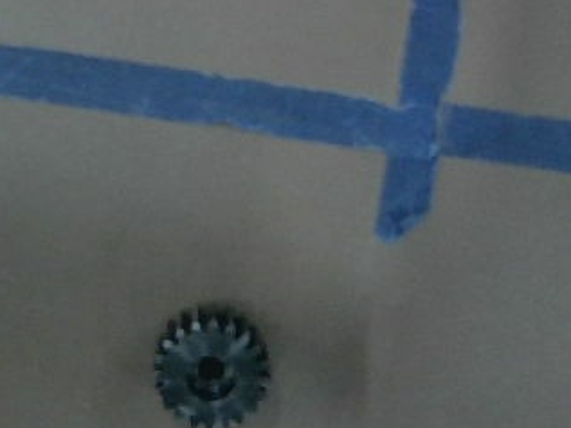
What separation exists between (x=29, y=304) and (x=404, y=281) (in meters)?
0.07

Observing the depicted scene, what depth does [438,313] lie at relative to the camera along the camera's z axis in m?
0.17

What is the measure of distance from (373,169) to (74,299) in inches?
2.50

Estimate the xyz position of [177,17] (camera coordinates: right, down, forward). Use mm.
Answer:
(-20, -37, 154)

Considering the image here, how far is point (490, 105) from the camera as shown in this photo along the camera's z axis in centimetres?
16.4

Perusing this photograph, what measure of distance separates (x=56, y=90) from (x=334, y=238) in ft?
0.20

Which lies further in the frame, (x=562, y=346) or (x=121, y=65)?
(x=562, y=346)

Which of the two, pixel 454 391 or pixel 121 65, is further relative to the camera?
pixel 454 391

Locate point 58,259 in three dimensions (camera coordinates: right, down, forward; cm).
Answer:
(-4.4, 0.9, 16.0)

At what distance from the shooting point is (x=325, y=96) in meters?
0.16

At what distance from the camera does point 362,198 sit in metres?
0.17

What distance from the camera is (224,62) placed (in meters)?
0.16

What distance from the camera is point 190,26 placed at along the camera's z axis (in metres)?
0.15

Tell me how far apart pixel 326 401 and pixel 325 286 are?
0.94 inches

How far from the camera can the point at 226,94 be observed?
0.517ft

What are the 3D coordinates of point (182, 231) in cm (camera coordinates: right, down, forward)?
(-2.0, 0.3, 16.2)

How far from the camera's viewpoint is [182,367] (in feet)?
0.52

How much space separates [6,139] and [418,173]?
0.261ft

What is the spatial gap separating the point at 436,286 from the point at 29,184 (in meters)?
0.08

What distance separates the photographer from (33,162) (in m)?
0.16
